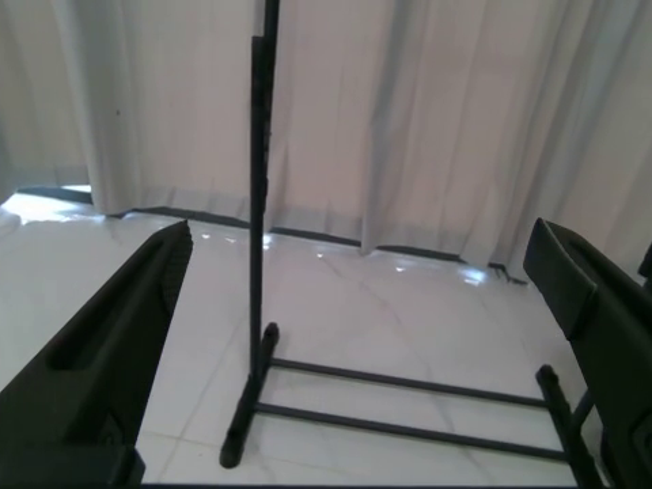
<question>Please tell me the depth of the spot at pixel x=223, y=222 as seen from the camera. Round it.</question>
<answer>5 feet</answer>
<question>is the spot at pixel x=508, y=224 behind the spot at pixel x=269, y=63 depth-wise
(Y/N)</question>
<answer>Y</answer>
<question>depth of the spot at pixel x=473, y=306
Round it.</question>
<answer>5 feet</answer>
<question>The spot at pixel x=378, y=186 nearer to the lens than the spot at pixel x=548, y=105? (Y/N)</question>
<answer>N</answer>
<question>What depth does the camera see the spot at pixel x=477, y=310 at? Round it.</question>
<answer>5 feet</answer>
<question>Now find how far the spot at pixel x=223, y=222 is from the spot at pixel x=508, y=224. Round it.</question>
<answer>3 feet</answer>
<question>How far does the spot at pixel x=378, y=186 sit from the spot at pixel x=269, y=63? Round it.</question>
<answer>3 feet</answer>
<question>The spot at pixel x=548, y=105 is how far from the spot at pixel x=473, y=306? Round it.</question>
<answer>2 feet</answer>
